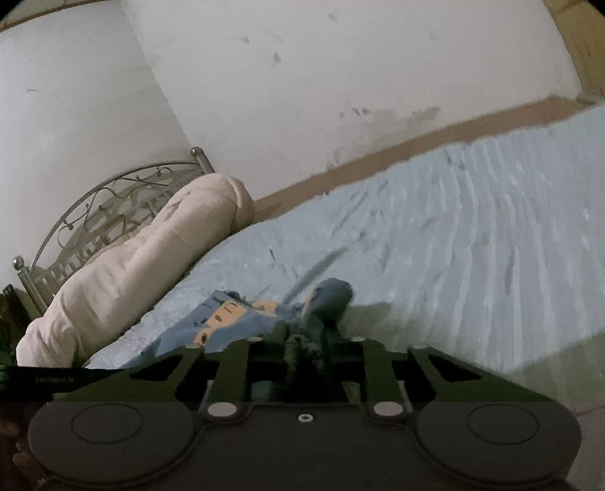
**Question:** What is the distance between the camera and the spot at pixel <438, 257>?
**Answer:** The spot at pixel <438, 257> appears at a camera distance of 20.9 cm.

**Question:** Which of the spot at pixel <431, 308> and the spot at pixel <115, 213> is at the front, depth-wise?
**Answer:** Of the spot at pixel <431, 308> and the spot at pixel <115, 213>, the camera is closer to the spot at pixel <431, 308>.

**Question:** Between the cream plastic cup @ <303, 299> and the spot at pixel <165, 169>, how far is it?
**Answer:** This image doesn't seem to have a cream plastic cup in it.

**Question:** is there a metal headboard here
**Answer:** yes

